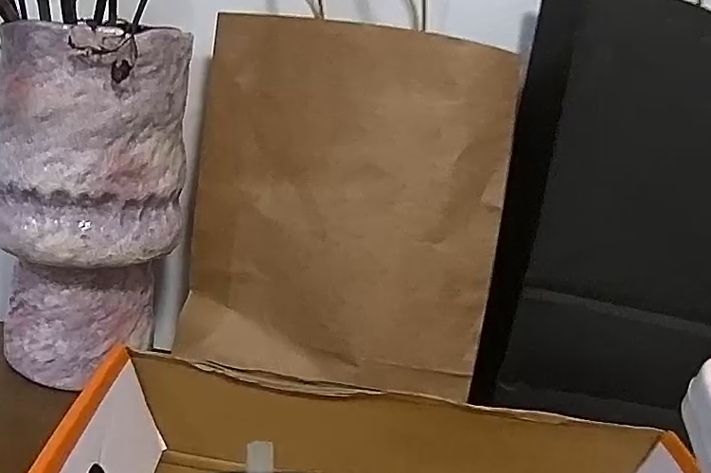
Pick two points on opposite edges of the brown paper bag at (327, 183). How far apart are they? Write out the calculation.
Actual span ≈ 20.3 cm
Edge pixels: (199, 164), (500, 210)
Span in pixels = √((500 - 199)² + (210 - 164)²) = 304 px
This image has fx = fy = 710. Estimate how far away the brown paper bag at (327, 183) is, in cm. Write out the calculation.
Distance = focal length × actual span / span in pixels = 710 × 20.3 / 304 = 47.4 cm
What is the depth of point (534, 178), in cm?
40.5
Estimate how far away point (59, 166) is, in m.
0.391
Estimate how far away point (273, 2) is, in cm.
46.3
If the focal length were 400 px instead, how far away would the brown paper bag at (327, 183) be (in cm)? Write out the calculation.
Distance = focal length × actual span / span in pixels = 400 × 20.3 / 304 = 26.7 cm
